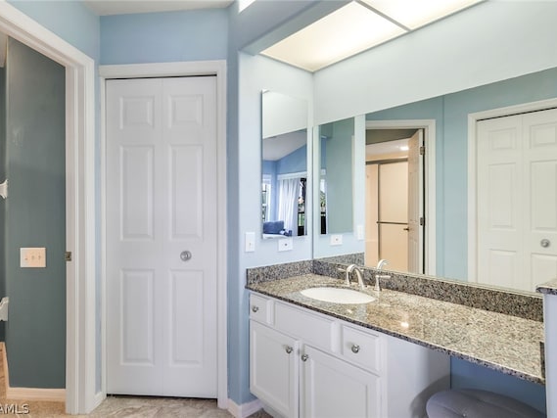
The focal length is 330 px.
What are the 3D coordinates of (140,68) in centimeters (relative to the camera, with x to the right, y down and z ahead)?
(-90, -91, 214)

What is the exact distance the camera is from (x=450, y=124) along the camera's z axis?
166cm

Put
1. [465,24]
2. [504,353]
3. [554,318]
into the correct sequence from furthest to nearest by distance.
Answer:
[465,24]
[504,353]
[554,318]

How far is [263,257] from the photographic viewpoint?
211 cm

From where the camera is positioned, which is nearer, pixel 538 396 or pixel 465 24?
pixel 538 396

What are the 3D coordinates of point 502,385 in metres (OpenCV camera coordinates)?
(0.96, 0.75, 1.43)

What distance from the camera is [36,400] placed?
7.09ft

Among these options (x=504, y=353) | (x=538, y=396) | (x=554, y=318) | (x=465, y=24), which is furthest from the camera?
(x=465, y=24)

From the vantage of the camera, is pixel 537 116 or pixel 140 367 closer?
pixel 537 116

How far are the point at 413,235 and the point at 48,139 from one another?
2.35 meters

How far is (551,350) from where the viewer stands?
0.89m

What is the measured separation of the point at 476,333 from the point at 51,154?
99.7 inches

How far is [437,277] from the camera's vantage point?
5.55ft

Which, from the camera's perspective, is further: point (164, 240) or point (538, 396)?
point (164, 240)

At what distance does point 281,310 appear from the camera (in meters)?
1.78

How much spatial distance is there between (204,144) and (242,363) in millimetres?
1400

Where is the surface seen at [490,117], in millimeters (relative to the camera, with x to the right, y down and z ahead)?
(962, -412, 1520)

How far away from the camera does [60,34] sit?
6.05ft

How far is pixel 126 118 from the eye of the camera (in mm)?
2193

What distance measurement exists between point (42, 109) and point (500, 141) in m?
2.65

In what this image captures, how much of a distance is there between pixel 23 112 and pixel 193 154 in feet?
3.82

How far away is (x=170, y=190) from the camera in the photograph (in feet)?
7.13

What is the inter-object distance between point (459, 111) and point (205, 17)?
1.62 meters
